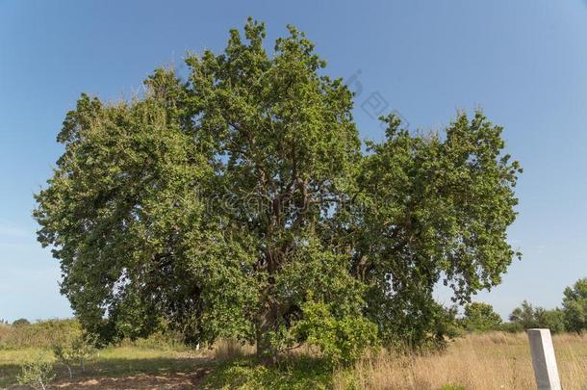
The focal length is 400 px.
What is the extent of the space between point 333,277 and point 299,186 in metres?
4.40

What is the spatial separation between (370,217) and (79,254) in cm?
965

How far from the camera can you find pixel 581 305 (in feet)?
105

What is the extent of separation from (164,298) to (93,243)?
423 cm

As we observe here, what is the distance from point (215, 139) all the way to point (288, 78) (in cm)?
356

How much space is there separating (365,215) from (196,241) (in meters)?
5.76

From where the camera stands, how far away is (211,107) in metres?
14.8

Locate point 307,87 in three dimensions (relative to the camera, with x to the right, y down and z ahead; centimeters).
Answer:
(49, -375, 1410)

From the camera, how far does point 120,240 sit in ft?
41.6

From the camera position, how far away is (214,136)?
49.8 feet

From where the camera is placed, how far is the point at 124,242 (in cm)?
1231

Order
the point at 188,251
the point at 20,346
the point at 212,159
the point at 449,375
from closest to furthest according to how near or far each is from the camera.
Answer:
1. the point at 449,375
2. the point at 188,251
3. the point at 212,159
4. the point at 20,346

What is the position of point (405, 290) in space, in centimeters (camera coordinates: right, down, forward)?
(415, 353, 1499)

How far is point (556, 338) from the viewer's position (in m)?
25.2

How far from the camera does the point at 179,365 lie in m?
20.8

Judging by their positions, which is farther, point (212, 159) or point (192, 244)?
point (212, 159)

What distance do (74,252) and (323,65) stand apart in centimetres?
1157

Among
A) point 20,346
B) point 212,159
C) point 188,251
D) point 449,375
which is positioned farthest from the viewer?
point 20,346

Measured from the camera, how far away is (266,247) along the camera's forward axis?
14727mm

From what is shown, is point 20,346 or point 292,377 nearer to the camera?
point 292,377

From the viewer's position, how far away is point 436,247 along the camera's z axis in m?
12.7

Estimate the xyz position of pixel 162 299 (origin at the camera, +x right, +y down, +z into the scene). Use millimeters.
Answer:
(-5263, 4203, 16219)

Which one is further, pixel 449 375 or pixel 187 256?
pixel 187 256
